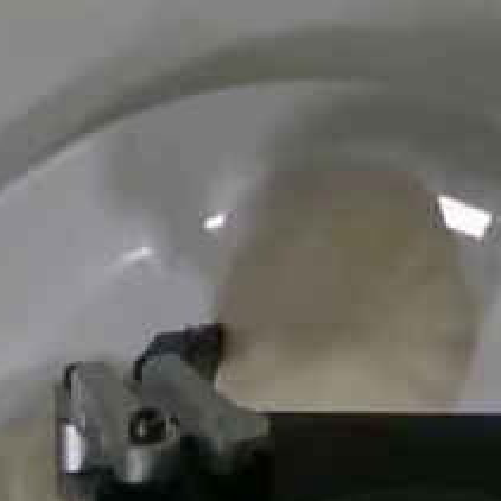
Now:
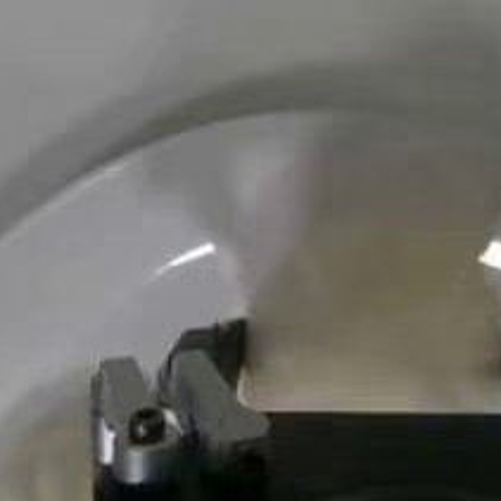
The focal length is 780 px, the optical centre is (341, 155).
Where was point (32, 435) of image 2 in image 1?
[1, 433]
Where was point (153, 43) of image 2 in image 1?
[127, 12]
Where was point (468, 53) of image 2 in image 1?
[465, 21]
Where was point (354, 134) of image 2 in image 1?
[345, 106]
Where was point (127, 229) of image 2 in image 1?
[100, 210]
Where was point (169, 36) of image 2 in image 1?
[145, 5]
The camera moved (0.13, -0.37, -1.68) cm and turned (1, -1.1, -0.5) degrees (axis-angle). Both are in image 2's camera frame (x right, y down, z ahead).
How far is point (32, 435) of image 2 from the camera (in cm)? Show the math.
Match in image 1: (1, 433)
Lens distortion: small
Corrected for the turn = (1, 433) rotated by (-1, 1.1, 0.5) degrees = (14, 443)
Parallax in x = 14 − 32 = -18 px
Pixels from centre = 14 − 341 = -327 px
Depth = (focal length × move right − pixels from centre × move ahead) ÷ parallax = (780 × 0.13 − (-327) × (-1.68)) ÷ (-18) = (101.4 − 549.36) ÷ (-18) = -447.96 ÷ (-18) = 24.9 cm
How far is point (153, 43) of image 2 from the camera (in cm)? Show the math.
Match in image 1: (127, 12)
Lens distortion: small
Corrected for the turn = (127, 12) rotated by (-1, 1.1, 0.5) degrees = (145, 25)
Parallax in y = 25 − 43 = -18 px
Pixels from centre = 25 − 155 = -130 px
Depth = (focal length × move down − pixels from centre × move ahead) ÷ parallax = (780 × (-0.37) − (-130) × (-1.68)) ÷ (-18) = (-288.6 − 218.4) ÷ (-18) = -507 ÷ (-18) = 28.2 cm
